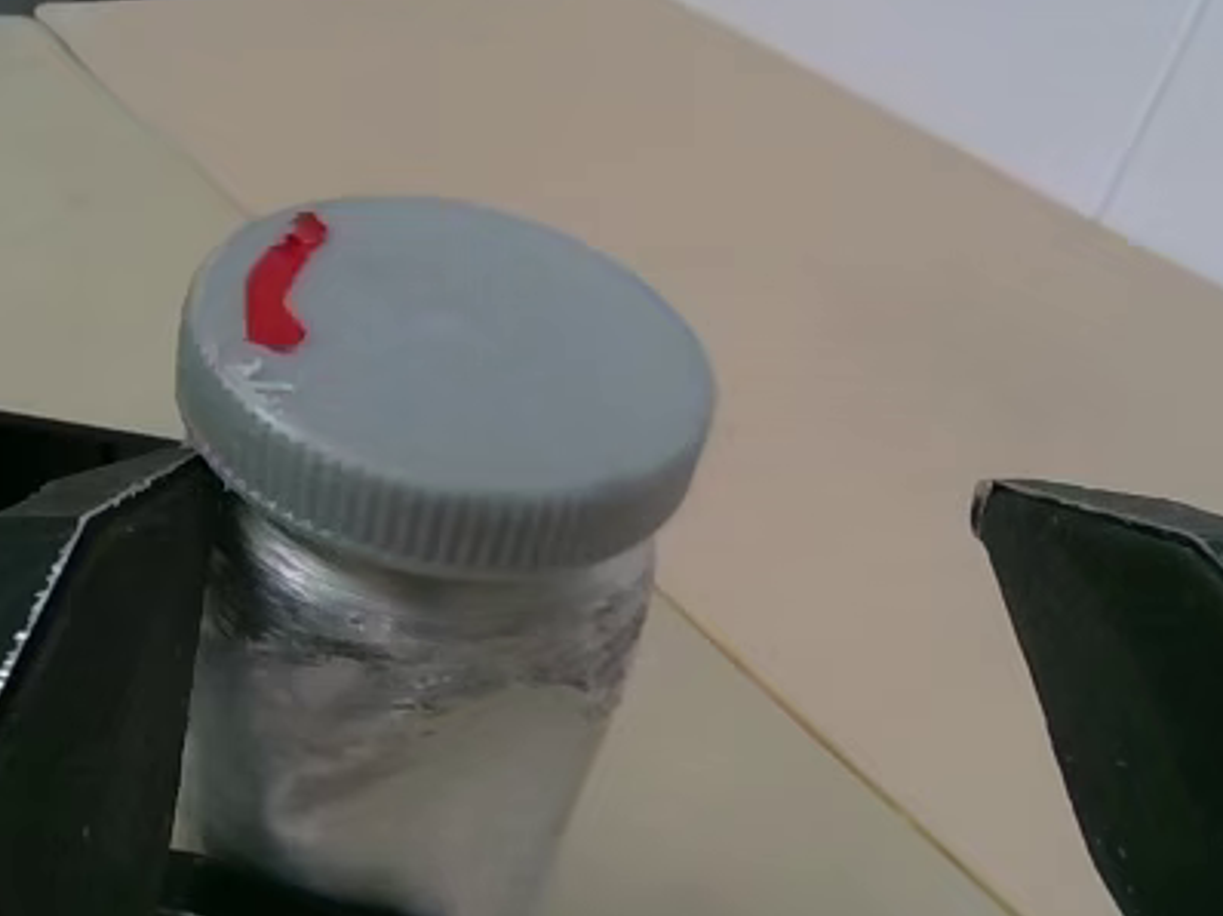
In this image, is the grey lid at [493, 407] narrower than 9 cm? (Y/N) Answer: Y
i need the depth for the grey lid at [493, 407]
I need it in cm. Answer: 9.0
